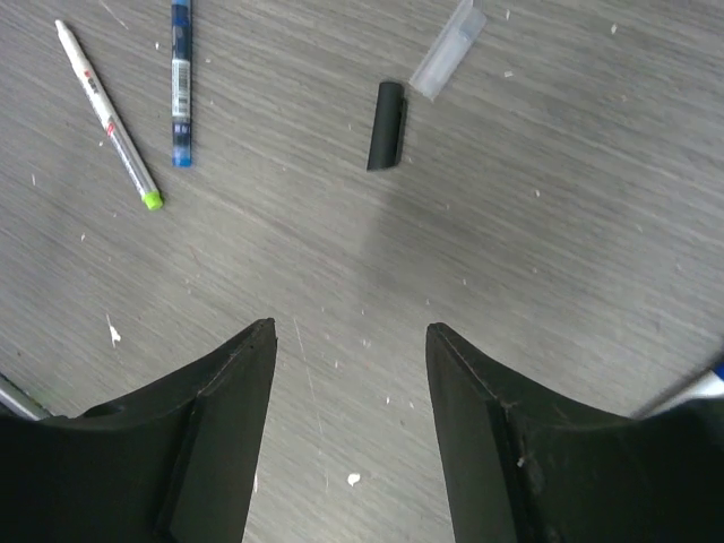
<question>how much farther is point 192,177 compared to point 458,505
(a) 10 cm
(b) 16 cm</question>
<answer>b</answer>
<question>Say which is nearer to the lens: point 463,241 or point 54,198.
(a) point 463,241
(b) point 54,198</question>
<answer>a</answer>
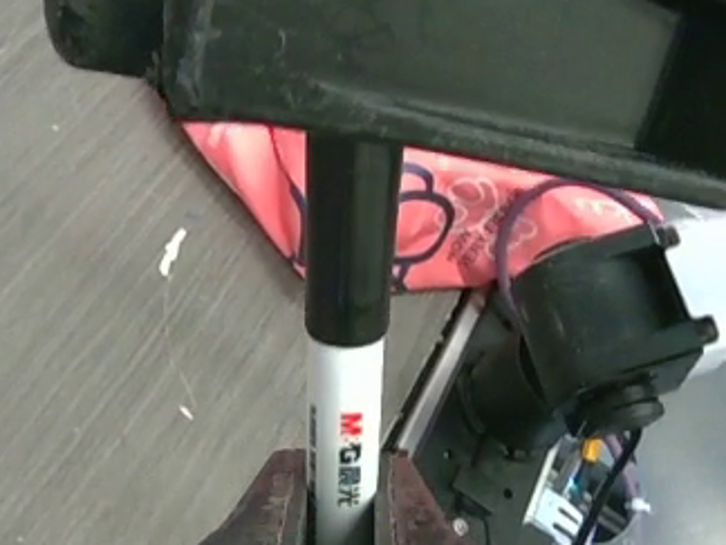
<question>how much farther is point 532,294 compared to point 370,321
(a) 16 cm
(b) 106 cm
(c) 56 cm
(d) 29 cm</question>
<answer>d</answer>
<question>Say which is nearer to the lens: point 592,312 or point 339,164.
(a) point 592,312
(b) point 339,164</question>
<answer>b</answer>
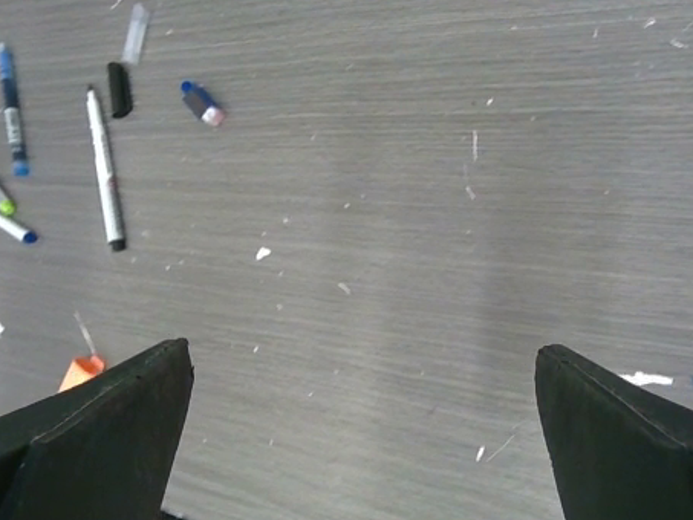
<question>how much farther is point 387,349 compared to point 640,16
(a) 4 cm
(b) 3 cm
(c) 8 cm
(d) 5 cm</question>
<answer>d</answer>
<question>Say which is nearer to the lens: point 484,239 or point 247,471.
(a) point 247,471
(b) point 484,239</question>
<answer>b</answer>
